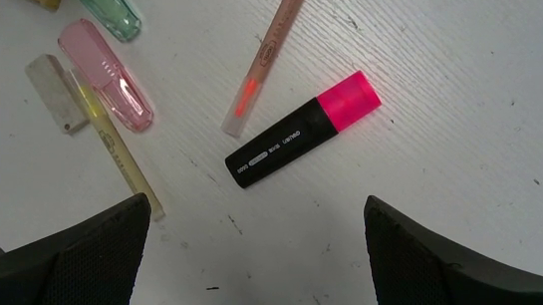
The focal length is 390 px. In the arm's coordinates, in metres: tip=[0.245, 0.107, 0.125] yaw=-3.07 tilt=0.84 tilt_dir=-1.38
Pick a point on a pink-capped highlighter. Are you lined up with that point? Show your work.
Pink-capped highlighter: at (83, 42)
Going straight down, the gripper lands at: (284, 175)
Offset right in the image ≈ -0.136 m
Offset up in the image ≈ 0.089 m
Image right, in the arm's axes = (cos(yaw), sin(yaw)) = (cos(-3.07), sin(-3.07)) = (-0.997, -0.072)
Image up, in the arm's axes = (-sin(yaw), cos(yaw)) = (0.072, -0.997)
Move = offset right × image right + offset up × image up = -0.136 × (-0.997, -0.072) + 0.089 × (0.072, -0.997) = (0.142, -0.079) m
New position = tip + move = (0.245, 0.107) + (0.142, -0.079) = (0.387, 0.028) m
Length of the move = √(0.142² + (-0.079)²) = 0.162 m
Lined up (within 0.02 m)? 0.162 ≥ 0.02, so no
